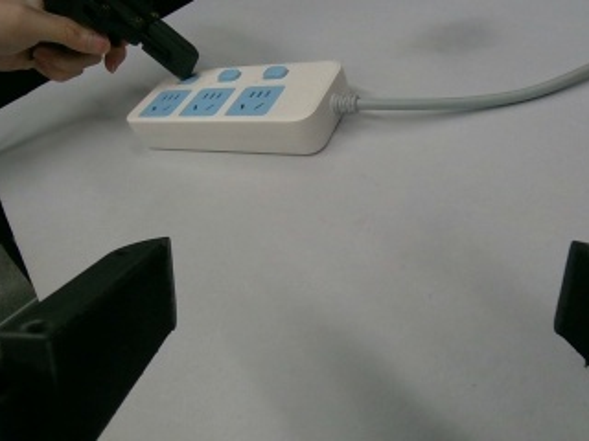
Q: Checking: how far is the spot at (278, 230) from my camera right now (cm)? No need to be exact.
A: Roughly 23 centimeters.
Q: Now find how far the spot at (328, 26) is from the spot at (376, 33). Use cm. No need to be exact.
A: Around 5 centimeters.
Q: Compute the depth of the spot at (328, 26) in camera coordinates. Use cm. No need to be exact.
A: Its depth is about 36 centimeters.
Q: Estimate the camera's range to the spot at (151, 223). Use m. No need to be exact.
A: The spot at (151, 223) sits about 0.27 meters away.
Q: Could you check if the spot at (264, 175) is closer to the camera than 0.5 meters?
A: yep
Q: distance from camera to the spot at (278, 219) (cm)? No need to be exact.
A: Maybe 23 centimeters.
